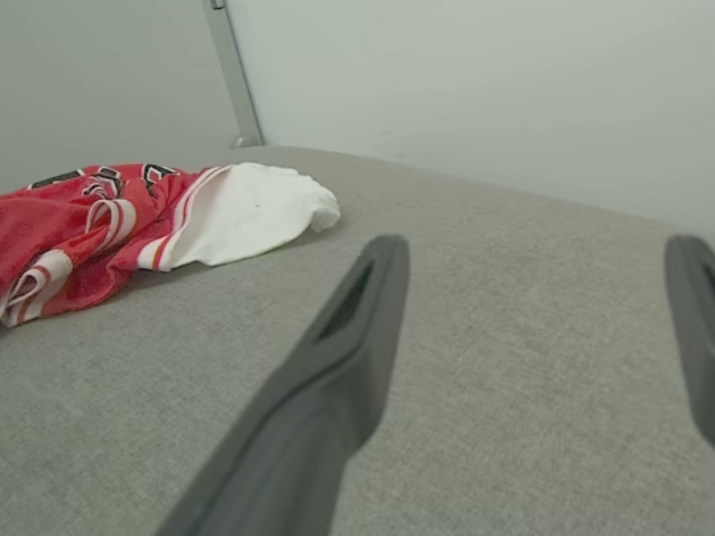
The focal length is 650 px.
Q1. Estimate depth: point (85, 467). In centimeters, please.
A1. Estimated at 30.0 cm.

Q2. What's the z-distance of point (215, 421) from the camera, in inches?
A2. The camera is 12.0 in from point (215, 421).

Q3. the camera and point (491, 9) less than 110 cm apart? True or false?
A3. True.

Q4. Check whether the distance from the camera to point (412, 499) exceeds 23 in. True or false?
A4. False.

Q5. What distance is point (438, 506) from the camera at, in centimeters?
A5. The depth is 23.7 cm.

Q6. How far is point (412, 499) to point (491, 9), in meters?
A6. Somewhere around 0.539 m.

